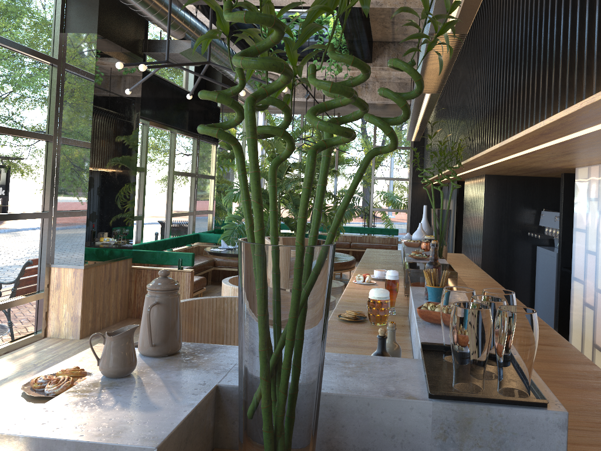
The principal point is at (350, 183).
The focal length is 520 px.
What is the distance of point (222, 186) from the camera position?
9.90m

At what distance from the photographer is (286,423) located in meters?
1.00

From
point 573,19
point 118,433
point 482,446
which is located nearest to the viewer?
point 118,433

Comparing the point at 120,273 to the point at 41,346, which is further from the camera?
the point at 120,273

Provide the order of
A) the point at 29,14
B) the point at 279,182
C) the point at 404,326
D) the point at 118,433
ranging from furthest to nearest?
the point at 279,182 → the point at 29,14 → the point at 404,326 → the point at 118,433

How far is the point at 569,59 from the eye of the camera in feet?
7.12

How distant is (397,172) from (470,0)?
39.0ft

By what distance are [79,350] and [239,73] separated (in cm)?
507

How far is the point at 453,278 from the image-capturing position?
10.2 ft

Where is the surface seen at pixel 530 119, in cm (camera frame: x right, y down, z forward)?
(96, -34, 277)

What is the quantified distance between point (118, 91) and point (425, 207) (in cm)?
380

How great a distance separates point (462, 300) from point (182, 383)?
30.4 inches

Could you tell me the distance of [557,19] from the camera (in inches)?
93.6

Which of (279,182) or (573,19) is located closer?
(573,19)

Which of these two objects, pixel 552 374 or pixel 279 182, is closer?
pixel 552 374

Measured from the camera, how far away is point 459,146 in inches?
193

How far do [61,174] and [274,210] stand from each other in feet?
17.4

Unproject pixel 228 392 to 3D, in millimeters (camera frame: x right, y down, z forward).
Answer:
(-293, 502, 1253)

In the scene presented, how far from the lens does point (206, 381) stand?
1271 millimetres

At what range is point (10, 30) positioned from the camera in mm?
4955

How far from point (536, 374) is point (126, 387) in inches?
41.6

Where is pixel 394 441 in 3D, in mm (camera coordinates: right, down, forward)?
(103, 602, 1216)

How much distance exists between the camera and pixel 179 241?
28.2 feet
